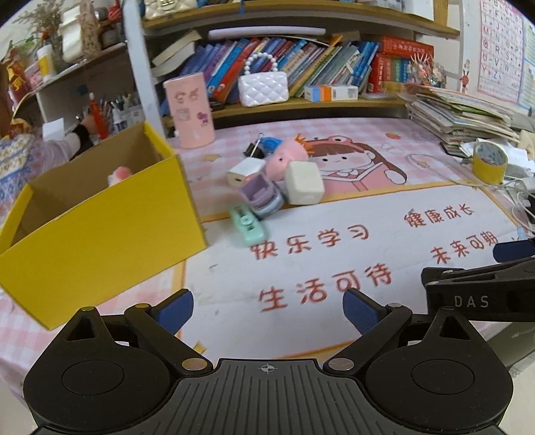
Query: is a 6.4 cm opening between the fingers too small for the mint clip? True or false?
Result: False
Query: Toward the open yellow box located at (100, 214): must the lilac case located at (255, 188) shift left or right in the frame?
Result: Left
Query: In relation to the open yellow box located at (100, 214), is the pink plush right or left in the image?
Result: Right
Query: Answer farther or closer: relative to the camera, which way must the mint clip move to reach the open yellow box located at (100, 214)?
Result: Closer
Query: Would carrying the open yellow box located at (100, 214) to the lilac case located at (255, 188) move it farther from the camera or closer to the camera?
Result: Farther
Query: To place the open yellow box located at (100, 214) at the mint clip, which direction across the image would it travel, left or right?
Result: Right
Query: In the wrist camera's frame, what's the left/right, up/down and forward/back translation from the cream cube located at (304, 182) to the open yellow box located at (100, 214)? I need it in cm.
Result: 18.9 cm left / 4.4 cm down / 11.9 cm back
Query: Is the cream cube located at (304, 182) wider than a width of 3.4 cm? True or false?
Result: True
